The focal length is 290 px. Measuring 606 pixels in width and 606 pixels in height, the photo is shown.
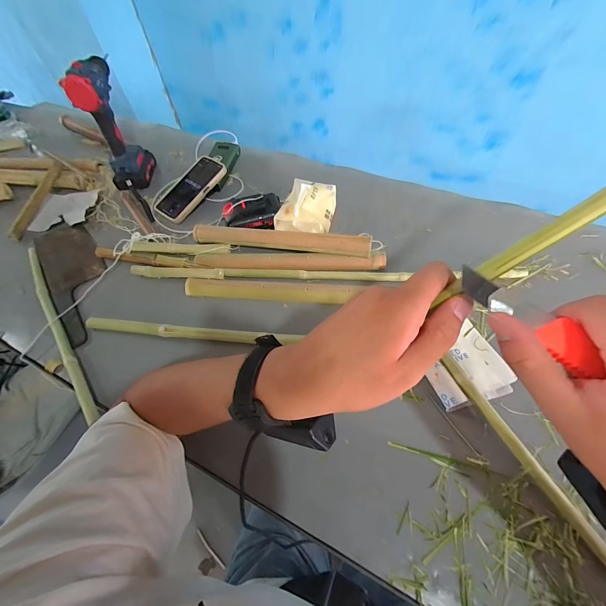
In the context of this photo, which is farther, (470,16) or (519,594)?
(470,16)

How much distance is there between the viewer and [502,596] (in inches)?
11.02

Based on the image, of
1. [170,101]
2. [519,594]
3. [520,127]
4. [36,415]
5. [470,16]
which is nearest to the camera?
[519,594]

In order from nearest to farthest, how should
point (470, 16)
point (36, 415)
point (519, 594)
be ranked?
point (519, 594) → point (36, 415) → point (470, 16)

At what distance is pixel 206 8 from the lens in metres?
0.98

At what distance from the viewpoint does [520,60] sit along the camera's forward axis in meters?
0.75

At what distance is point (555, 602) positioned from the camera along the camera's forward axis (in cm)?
27.5

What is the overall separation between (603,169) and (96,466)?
1.30m

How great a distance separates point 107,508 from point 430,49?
3.805 feet

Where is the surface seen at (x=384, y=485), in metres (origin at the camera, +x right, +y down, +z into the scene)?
(0.094, 0.211, 0.336)

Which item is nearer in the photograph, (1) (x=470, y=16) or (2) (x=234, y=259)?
(2) (x=234, y=259)

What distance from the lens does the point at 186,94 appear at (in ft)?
4.04

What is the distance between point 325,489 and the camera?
33.2 centimetres

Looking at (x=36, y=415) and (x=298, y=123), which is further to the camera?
(x=298, y=123)

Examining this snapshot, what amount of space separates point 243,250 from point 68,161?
481 millimetres

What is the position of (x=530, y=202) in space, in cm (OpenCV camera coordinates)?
(74.8, -33.1, 96.3)

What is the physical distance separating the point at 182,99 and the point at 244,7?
0.47 metres

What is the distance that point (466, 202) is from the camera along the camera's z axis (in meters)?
0.57

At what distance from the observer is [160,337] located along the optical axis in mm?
458

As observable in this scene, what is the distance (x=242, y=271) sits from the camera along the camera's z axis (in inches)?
20.50

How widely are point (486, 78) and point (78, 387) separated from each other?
3.848 ft

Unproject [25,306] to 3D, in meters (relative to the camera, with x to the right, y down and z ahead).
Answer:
(-0.501, 0.005, 0.528)

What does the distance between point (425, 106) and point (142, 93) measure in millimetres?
1091
